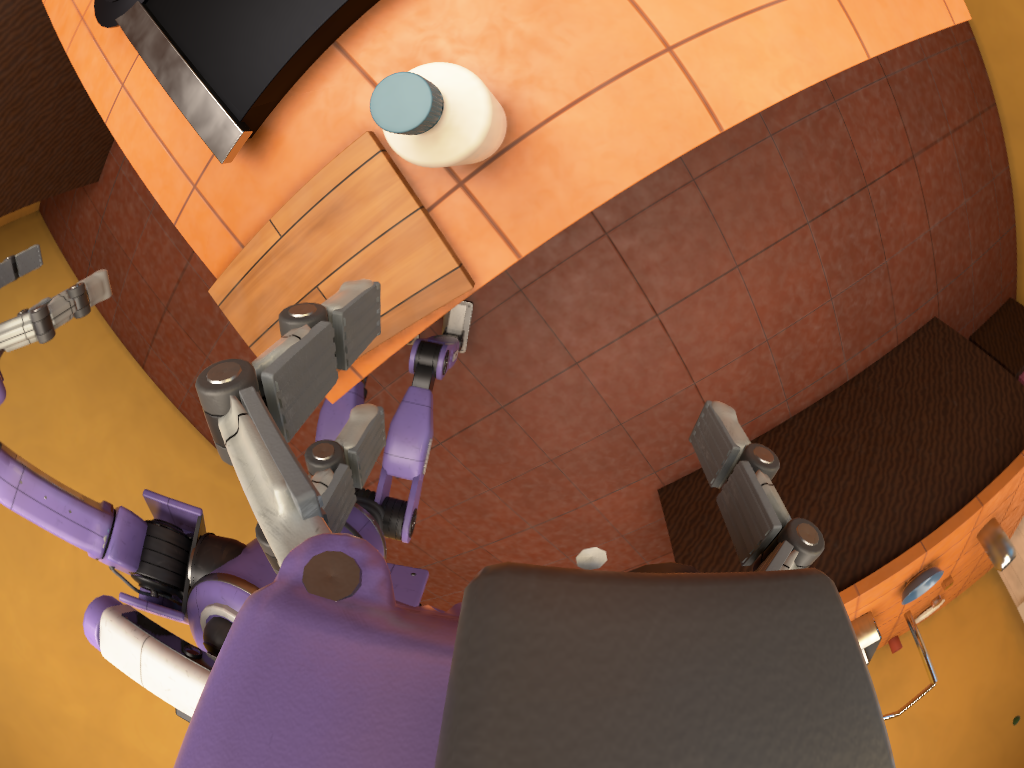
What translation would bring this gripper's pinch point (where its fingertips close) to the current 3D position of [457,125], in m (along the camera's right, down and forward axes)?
(-0.050, -0.181, 0.080)

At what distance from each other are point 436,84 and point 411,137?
0.042m

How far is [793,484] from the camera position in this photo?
136.0 centimetres

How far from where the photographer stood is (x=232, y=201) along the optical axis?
16.15 inches

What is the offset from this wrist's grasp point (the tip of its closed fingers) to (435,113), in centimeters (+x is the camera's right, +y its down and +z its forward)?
(-5.7, -16.1, 4.0)

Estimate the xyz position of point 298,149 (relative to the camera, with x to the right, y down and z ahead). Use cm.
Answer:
(-25.6, -28.1, 37.8)

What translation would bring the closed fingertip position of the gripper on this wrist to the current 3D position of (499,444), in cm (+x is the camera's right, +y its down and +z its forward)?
(-6.8, 26.3, 161.8)

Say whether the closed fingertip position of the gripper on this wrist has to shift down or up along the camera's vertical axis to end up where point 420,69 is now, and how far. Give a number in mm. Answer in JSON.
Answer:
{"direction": "up", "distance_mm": 228}

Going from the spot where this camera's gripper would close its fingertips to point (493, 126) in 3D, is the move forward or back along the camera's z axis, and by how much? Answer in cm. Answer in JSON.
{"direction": "forward", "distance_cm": 11.4}

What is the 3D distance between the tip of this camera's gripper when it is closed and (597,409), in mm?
1525

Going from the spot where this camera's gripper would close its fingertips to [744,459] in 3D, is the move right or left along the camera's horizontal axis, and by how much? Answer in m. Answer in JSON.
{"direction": "right", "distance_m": 0.067}

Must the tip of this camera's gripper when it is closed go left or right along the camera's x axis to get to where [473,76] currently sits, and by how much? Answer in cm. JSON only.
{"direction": "left", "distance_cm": 4.0}

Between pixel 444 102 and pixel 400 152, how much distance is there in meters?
0.059

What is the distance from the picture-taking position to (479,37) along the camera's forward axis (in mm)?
310

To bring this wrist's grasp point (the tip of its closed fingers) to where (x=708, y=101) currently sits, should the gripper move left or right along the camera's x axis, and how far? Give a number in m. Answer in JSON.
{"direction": "right", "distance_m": 0.200}

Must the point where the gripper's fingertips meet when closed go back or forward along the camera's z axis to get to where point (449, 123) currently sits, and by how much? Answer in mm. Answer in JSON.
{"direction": "forward", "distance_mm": 75}

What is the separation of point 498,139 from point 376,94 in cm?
17.7

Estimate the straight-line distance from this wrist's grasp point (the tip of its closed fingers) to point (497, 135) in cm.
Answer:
27.4

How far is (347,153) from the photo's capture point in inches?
14.48

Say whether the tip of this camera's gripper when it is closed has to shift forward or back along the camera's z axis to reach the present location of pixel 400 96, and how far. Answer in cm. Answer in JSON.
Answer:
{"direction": "forward", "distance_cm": 2.5}
